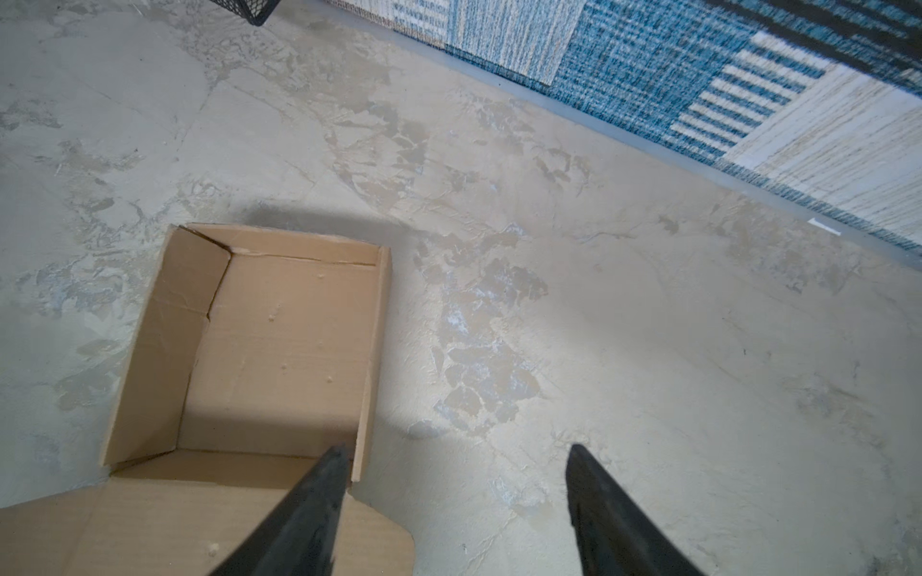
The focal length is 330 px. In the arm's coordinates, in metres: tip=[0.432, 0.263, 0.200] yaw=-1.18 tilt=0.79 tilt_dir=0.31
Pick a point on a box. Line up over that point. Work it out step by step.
Box: pixel (269, 349)
Spot straight below the gripper: (433, 424)
Offset right in the image ≈ -0.136 m
Offset up in the image ≈ 0.055 m
Image right, in the arm's axes = (cos(yaw), sin(yaw)) = (cos(-1.18), sin(-1.18)) = (0.381, -0.925)
Image up, in the arm's axes = (-sin(yaw), cos(yaw)) = (0.925, 0.381)
Move = offset right * image right + offset up * image up = -0.136 * (0.381, -0.925) + 0.055 * (0.925, 0.381) = (-0.001, 0.147) m
Goal = tip + move = (0.432, 0.263) + (-0.001, 0.147) = (0.431, 0.410) m
Distance to move = sqrt((-0.001)^2 + 0.147^2) = 0.147 m
Lined up already (within 0.02 m)? 0.147 >= 0.02, so no
